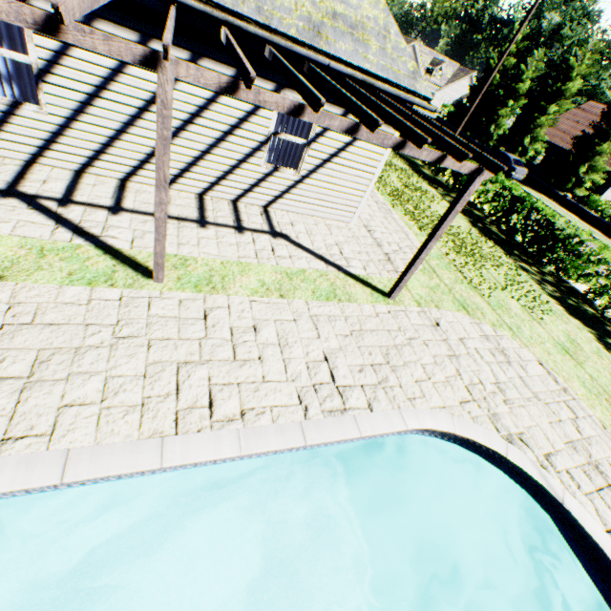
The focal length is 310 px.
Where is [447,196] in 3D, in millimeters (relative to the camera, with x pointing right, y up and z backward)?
(7160, 5521, -15430)

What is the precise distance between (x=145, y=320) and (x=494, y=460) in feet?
19.5

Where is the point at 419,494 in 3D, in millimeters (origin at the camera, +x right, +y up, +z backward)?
(2384, -3939, -6383)

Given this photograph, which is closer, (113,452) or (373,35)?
(113,452)

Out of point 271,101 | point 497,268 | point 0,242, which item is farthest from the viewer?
point 497,268

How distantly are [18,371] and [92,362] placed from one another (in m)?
0.67

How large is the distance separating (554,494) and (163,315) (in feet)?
21.3

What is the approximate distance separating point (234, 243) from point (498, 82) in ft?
140

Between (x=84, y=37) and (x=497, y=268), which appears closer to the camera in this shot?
(x=84, y=37)

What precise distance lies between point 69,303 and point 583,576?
27.5 ft

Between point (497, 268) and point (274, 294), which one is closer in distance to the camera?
point (274, 294)

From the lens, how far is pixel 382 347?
5.73m

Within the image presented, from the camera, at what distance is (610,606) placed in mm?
4227

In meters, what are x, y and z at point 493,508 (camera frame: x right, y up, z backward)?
(3.36, -3.63, -5.47)

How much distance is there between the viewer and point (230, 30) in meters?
5.37

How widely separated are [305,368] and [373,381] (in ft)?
3.90

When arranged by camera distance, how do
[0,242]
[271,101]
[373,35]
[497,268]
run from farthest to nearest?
[497,268] > [373,35] > [0,242] > [271,101]

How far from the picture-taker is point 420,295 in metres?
7.56

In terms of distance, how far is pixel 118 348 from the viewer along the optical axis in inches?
156

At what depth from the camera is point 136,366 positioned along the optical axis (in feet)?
12.7

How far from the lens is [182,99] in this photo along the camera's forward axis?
19.4ft

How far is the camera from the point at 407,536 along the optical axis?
6.39 meters

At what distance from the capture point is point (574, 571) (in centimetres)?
460
